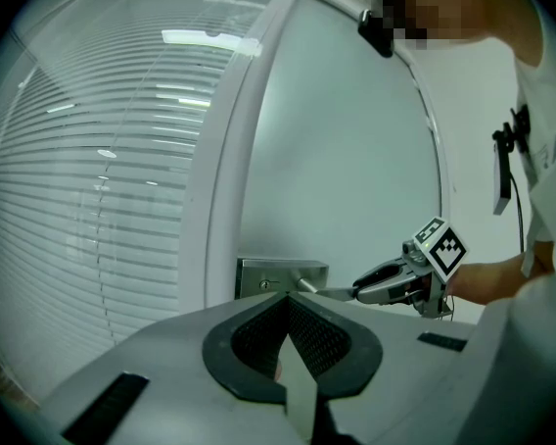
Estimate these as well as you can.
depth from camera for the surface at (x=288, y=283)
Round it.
25 centimeters
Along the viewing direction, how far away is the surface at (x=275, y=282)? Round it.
24 centimeters
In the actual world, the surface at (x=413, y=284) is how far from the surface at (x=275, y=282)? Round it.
22 centimeters
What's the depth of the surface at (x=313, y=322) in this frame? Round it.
7 centimeters
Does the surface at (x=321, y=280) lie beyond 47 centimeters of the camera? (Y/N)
N
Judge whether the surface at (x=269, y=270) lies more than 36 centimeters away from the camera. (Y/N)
N
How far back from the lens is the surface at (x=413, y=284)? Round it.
17 centimeters
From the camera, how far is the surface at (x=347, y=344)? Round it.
5 centimeters
